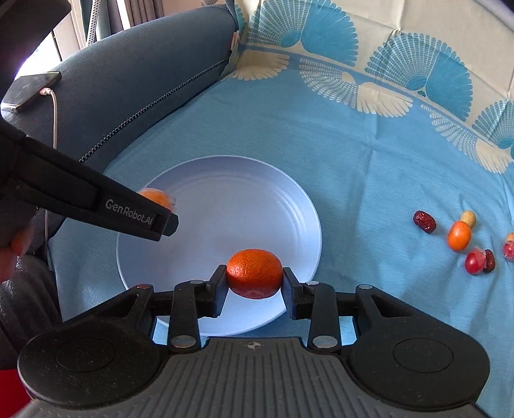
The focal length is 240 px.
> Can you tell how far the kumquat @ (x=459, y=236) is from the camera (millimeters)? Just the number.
202
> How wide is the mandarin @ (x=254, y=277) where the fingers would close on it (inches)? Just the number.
1.2
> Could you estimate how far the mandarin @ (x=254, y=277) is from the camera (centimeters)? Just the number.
12.0
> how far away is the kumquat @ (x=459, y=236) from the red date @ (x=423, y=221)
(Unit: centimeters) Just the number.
5.1
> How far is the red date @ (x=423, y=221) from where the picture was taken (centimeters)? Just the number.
22.7
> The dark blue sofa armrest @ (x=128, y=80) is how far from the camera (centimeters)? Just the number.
27.3
